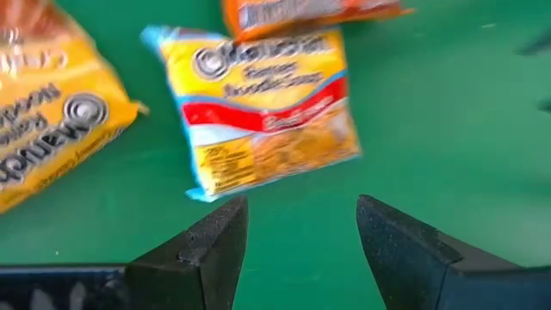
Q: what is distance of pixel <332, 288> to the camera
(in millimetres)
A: approx. 267 mm
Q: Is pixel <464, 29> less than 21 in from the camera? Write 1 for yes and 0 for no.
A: 1
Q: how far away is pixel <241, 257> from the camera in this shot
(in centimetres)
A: approx. 9.4 cm
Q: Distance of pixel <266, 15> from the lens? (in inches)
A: approx. 7.0 in
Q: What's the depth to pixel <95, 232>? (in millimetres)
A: approx. 202 mm
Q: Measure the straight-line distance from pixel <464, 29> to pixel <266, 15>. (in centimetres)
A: approx. 21.1 cm
